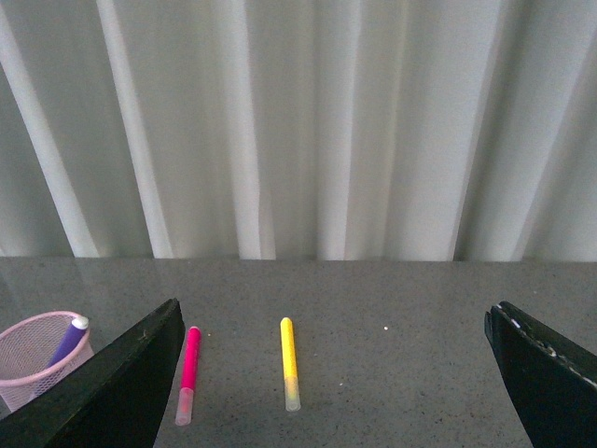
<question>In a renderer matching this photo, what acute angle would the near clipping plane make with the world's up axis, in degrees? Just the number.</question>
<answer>28</answer>
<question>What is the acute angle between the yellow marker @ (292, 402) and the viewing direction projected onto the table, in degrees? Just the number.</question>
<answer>5</answer>
